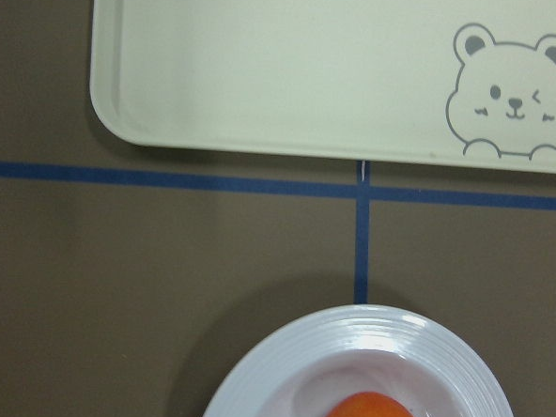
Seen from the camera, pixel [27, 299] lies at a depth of 27.8 cm.
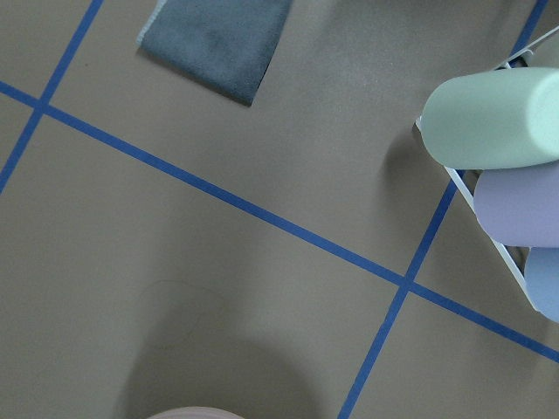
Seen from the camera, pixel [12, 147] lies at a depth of 39.4 cm.
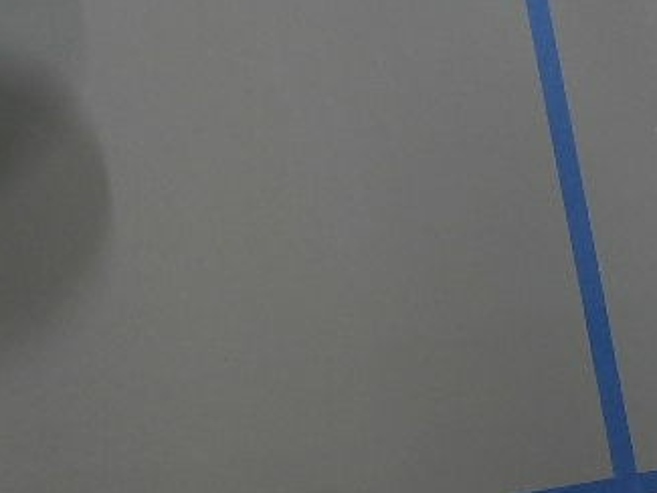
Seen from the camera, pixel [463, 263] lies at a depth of 41.1 cm.
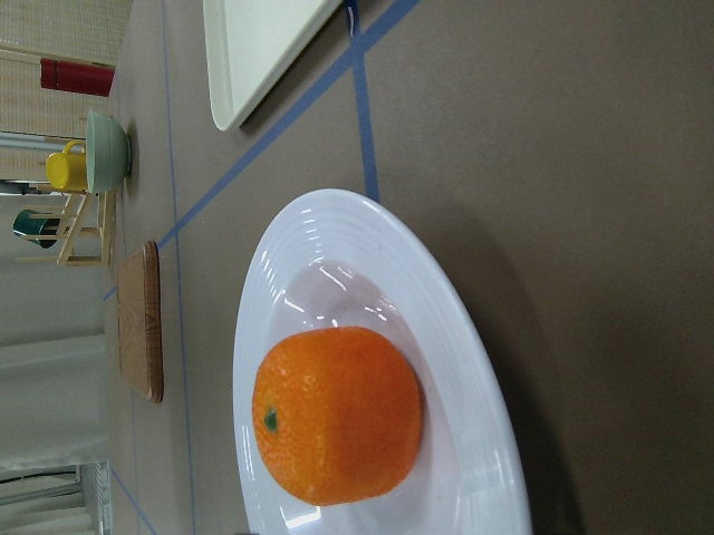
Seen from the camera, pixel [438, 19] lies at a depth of 20.1 cm.
